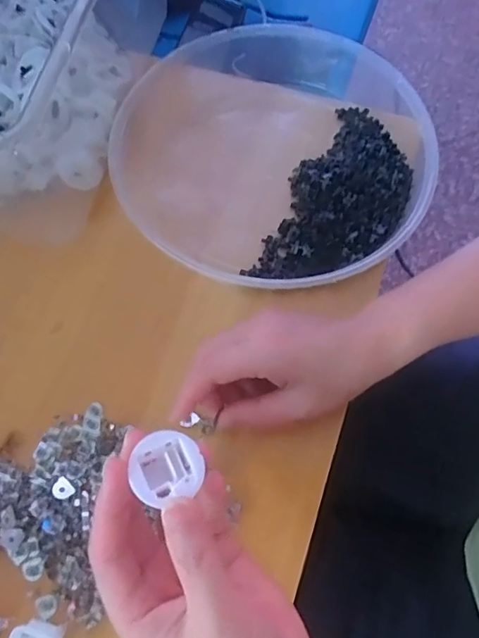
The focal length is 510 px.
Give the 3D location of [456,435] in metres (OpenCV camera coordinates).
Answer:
(0.155, 0.083, 0.366)

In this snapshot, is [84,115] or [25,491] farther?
[84,115]

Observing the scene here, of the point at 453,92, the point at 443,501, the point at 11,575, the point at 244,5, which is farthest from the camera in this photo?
the point at 453,92

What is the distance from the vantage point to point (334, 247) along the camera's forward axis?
36.5 centimetres

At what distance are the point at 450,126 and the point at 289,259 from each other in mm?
991

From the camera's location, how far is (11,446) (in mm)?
340

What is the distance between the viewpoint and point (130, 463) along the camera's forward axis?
8.90 inches

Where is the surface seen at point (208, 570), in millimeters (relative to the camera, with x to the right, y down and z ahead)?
(-13, 106, 215)

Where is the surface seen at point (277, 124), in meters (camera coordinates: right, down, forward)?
(0.034, -0.172, 0.452)

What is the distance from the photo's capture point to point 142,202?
1.222 feet

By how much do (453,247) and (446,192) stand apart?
145 mm

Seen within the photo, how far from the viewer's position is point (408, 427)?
0.367 m

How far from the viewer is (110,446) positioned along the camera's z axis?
1.072 ft

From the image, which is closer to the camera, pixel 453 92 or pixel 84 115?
pixel 84 115

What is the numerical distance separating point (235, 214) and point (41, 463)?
22.6 cm

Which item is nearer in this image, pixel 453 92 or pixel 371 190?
pixel 371 190

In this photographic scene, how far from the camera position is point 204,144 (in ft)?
1.410

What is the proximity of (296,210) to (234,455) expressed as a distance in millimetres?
190

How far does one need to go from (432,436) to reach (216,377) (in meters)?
0.175

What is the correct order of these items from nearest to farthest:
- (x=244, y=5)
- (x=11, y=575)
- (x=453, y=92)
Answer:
(x=11, y=575) < (x=244, y=5) < (x=453, y=92)

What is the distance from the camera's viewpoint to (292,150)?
433 millimetres

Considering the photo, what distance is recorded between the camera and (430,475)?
1.217ft

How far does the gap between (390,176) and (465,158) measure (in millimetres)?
877
